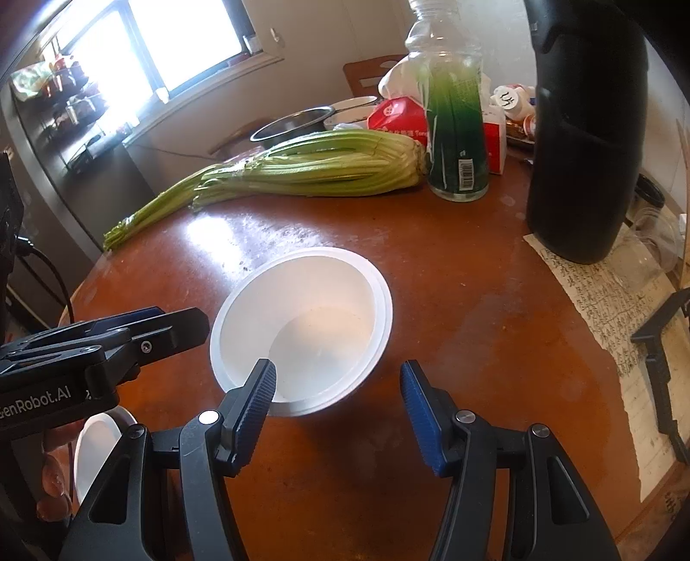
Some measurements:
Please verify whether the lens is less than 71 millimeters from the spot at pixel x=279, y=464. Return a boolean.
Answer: False
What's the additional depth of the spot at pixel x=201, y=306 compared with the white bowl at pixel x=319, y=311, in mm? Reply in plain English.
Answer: Depth difference is 64 millimeters.
